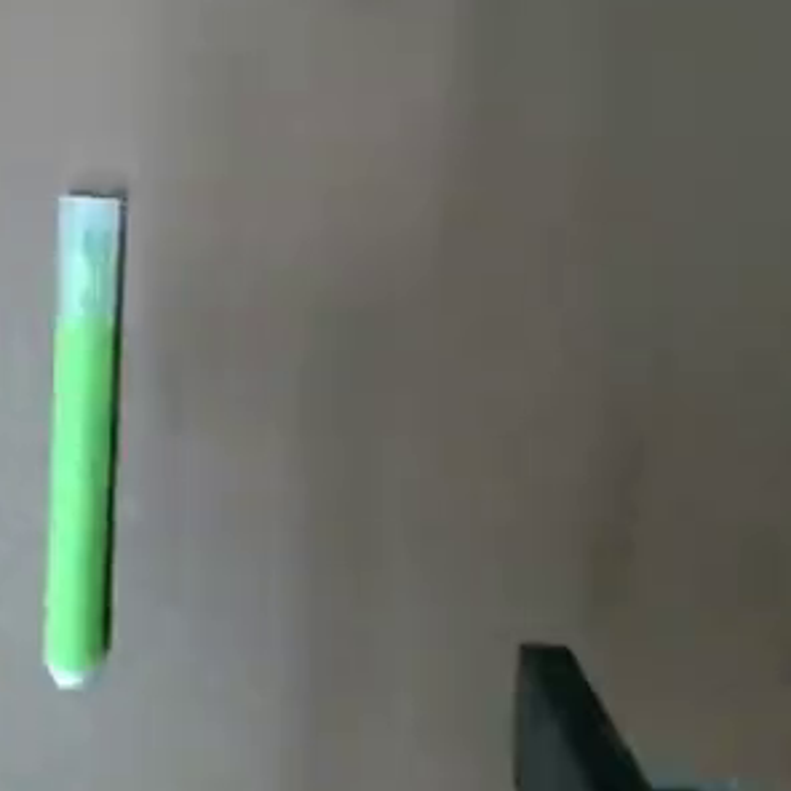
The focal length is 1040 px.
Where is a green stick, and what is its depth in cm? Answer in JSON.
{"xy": [92, 220], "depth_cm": 26.3}
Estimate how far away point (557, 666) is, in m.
0.129
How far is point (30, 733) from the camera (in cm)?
28.4
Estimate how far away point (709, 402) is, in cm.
26.3
